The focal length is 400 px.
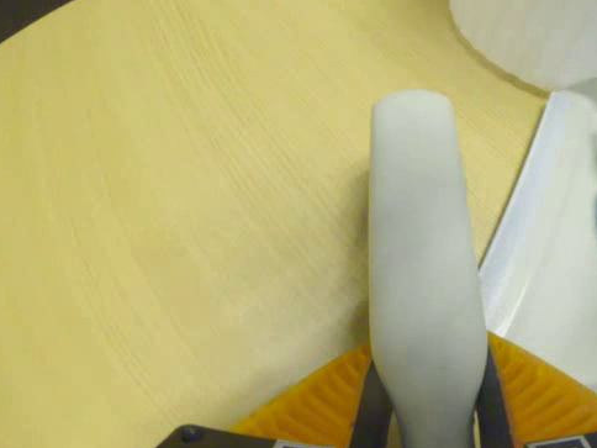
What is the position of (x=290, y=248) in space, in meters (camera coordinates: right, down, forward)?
(-0.005, 0.016, 0.221)

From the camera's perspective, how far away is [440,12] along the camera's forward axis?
28.2 centimetres

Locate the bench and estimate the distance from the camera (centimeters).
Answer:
(131, 183), 24.8 centimeters

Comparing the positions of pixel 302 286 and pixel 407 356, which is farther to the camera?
pixel 302 286

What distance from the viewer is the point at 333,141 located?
242 mm

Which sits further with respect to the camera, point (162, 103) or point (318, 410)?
point (162, 103)

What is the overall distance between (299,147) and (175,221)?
94 mm

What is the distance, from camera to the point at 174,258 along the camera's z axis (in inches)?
8.95

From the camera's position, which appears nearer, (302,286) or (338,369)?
(338,369)

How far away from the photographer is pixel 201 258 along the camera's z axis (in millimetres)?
226

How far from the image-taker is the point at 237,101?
260mm

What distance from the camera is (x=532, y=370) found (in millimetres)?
103

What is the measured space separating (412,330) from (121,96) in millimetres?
280

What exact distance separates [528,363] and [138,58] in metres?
0.35

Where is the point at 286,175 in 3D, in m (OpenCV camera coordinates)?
(-0.008, -0.032, 0.237)

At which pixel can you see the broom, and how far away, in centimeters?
(421, 231), 12.2 centimeters

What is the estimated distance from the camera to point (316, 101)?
0.835 feet

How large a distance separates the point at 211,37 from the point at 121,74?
0.09 meters

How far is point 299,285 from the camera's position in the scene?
0.21m
